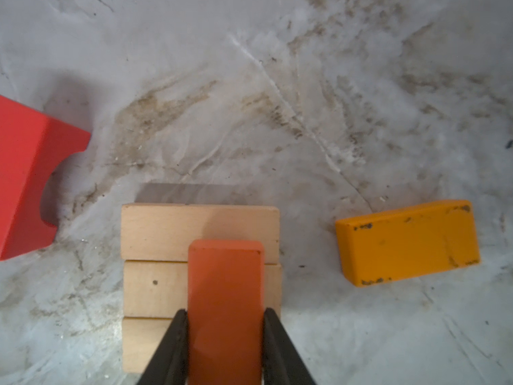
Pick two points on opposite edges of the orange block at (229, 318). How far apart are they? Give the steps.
True span ≈ 2.8 cm
Edge pixels: (188, 318), (263, 318)
Span in the image = 263 − 188 = 75 px
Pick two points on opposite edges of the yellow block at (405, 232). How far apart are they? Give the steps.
True span ≈ 3.0 cm
Edge pixels: (401, 209), (414, 276)
Span in the image = √((414 − 401)² + (276 − 209)²) = 68 px
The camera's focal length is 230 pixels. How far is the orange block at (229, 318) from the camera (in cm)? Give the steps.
Distance = focal length × true span ÷ span in the image = 230 × 2.8 ÷ 75 = 8.6 cm
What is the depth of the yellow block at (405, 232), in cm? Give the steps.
Distance = focal length × true span ÷ span in the image = 230 × 3.0 ÷ 68 = 10.1 cm
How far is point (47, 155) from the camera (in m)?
0.098
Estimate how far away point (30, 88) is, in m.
0.122
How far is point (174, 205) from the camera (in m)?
0.108
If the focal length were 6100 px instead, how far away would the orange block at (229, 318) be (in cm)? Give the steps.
Distance = focal length × true span ÷ span in the image = 6100 × 2.8 ÷ 75 = 227.7 cm
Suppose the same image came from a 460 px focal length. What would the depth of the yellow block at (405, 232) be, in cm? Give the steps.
Distance = focal length × true span ÷ span in the image = 460 × 3.0 ÷ 68 = 20.3 cm
